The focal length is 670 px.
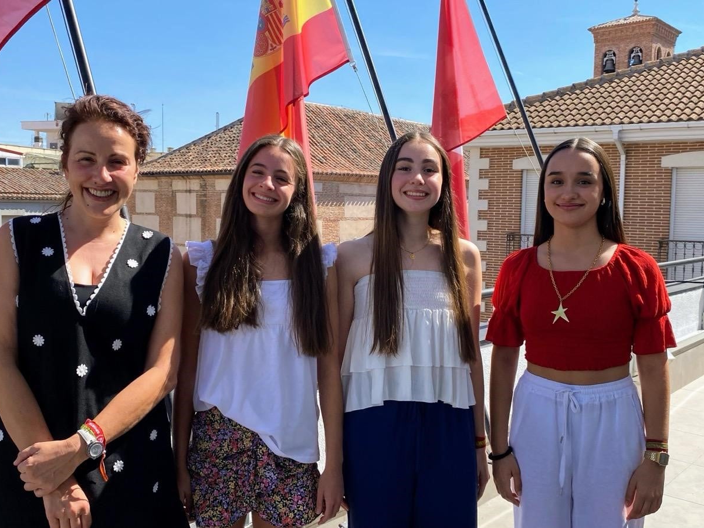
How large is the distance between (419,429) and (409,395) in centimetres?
12

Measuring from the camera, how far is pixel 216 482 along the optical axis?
2.00 m

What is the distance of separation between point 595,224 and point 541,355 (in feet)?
1.62

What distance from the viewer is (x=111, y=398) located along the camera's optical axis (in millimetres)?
1774

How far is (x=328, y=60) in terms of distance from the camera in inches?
170

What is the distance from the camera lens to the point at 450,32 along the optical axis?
4.95m

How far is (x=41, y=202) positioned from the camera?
37562 millimetres

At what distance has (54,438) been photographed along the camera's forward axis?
1.70 metres

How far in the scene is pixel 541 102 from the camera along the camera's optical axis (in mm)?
15968

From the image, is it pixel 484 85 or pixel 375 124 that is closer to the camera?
pixel 484 85

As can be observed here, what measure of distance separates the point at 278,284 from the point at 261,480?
23.4 inches

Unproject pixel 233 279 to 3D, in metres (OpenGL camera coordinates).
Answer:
(-0.36, -0.05, -2.02)

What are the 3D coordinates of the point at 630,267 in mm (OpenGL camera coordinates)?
(907, -12, -2168)

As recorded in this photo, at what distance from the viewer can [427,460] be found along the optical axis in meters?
2.16

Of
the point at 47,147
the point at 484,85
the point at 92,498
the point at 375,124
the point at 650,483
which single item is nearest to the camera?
the point at 92,498

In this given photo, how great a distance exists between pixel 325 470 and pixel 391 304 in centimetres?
57

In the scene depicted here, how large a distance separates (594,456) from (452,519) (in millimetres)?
497

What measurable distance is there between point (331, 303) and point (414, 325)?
305mm

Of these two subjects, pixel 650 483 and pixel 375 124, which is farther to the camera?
pixel 375 124

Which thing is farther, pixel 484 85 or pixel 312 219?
pixel 484 85

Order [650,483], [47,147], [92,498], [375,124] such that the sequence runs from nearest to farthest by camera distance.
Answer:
1. [92,498]
2. [650,483]
3. [375,124]
4. [47,147]

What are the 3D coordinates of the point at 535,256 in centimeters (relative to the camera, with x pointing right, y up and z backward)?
(65, 3, -235)

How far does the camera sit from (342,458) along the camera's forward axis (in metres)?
2.17
